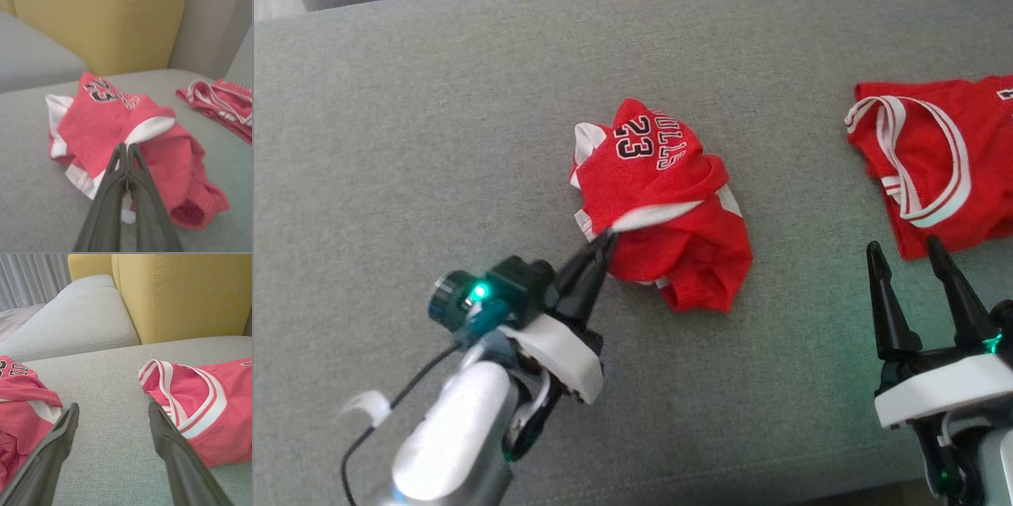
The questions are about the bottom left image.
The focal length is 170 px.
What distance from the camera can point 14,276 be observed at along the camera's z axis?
3.141 meters

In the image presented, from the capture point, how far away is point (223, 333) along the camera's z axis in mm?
558

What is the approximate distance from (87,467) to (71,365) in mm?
247

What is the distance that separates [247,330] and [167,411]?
0.517m

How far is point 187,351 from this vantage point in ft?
1.273

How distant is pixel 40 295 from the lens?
3369 mm

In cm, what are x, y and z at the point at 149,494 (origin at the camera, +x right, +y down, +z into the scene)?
(2.3, 11.2, 16.2)

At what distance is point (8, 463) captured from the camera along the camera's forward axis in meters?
0.166

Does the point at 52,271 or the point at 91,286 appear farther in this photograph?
the point at 52,271

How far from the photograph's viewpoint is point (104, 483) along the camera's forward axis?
171 mm

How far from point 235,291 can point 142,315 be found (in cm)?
25.9

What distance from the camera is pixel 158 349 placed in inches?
16.15

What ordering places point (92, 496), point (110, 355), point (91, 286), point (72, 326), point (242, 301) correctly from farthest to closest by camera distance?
point (91, 286)
point (72, 326)
point (242, 301)
point (110, 355)
point (92, 496)

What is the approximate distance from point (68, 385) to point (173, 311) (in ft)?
1.224

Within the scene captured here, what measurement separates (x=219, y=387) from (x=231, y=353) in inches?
7.59

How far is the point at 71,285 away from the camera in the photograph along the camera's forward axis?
2011 mm

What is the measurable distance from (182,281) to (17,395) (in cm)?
47.3

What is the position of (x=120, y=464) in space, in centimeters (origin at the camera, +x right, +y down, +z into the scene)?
(-0.6, 9.4, 18.6)

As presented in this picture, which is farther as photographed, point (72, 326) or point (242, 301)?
point (72, 326)

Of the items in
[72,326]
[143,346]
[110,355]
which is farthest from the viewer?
[72,326]

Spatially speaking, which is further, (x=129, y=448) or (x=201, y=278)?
(x=201, y=278)

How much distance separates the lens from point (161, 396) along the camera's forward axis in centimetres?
23.5

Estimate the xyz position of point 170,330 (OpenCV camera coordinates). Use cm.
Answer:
(13.3, -14.8, 54.1)
